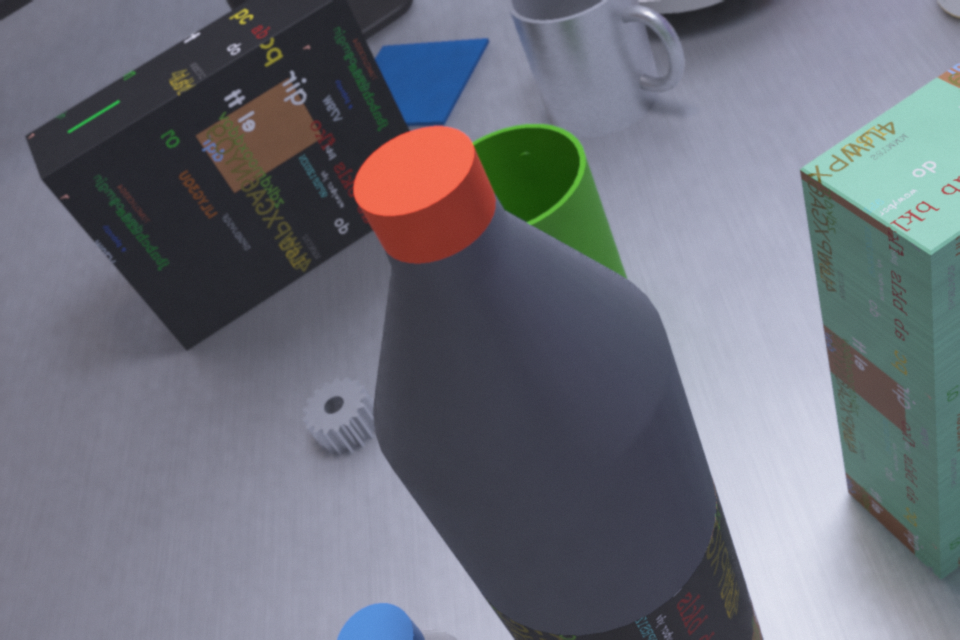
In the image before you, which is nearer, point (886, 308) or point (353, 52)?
point (886, 308)

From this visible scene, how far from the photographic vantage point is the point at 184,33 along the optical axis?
105.3cm

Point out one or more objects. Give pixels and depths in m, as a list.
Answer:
- mug (595, 61): 0.680 m
- tile (429, 76): 0.841 m

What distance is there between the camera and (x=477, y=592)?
20.55 inches

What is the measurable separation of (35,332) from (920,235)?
682 mm

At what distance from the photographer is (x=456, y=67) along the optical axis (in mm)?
836

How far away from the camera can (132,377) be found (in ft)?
2.373

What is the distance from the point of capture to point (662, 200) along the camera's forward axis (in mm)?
662

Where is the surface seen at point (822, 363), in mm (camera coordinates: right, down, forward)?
(179, 23, 542)

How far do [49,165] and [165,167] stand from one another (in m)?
0.066

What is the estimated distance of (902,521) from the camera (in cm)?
44.9

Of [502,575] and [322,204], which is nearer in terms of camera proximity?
[502,575]

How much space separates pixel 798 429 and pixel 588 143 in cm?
28.3

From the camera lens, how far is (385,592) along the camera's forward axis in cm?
54.0

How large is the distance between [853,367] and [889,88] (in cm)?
32.9

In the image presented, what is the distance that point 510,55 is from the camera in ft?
2.719

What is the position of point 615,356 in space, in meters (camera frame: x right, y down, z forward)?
(0.035, 0.009, 0.266)

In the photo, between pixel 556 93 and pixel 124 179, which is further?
pixel 556 93
